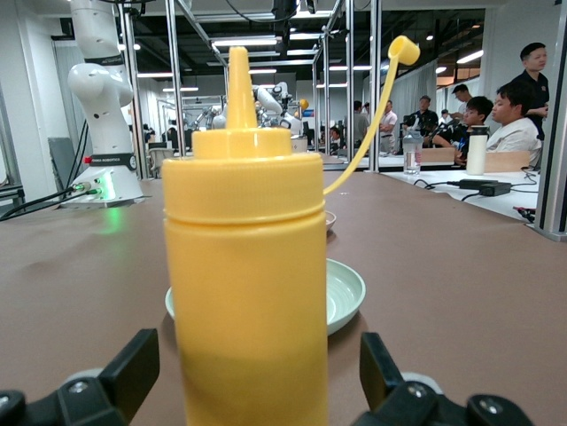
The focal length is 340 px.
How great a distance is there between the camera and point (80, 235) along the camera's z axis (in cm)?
67.5

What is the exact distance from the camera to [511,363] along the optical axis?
0.258 meters

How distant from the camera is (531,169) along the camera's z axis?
5.260 feet

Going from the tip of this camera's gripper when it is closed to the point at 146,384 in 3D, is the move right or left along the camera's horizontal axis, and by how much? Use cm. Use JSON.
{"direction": "left", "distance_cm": 4.5}

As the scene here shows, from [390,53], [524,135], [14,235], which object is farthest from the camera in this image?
[524,135]

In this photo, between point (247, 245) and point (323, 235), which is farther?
point (323, 235)

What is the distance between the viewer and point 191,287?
0.115 metres

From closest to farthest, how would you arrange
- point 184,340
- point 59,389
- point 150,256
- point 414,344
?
1. point 59,389
2. point 184,340
3. point 414,344
4. point 150,256

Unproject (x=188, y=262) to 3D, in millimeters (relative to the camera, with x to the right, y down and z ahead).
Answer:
(-32, 16, 113)

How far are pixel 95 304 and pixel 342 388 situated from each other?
0.936 feet

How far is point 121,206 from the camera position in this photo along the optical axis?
0.996m

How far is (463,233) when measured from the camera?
60.5 centimetres

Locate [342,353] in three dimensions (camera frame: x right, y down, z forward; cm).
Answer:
(4.6, 11.2, 27.6)

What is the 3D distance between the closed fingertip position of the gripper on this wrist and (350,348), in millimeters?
144

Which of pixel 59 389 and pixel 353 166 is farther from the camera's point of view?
pixel 353 166

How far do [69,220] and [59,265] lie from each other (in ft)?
1.230

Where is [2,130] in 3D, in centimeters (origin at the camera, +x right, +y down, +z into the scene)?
(-137.2, -40.5, 164.5)

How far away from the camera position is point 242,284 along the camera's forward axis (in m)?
0.110

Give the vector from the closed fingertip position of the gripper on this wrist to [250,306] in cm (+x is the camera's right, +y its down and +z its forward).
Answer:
(-0.1, -3.0, -5.2)

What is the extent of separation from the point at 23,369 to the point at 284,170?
0.296 m

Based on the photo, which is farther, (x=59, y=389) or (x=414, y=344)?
(x=414, y=344)

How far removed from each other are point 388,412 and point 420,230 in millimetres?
587

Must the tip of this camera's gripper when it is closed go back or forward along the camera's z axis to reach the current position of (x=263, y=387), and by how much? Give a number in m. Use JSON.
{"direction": "back", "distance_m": 0.043}

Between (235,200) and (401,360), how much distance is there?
226 millimetres

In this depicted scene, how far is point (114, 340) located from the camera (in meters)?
0.306

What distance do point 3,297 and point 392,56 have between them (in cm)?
48.4

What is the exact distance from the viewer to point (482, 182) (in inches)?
42.63
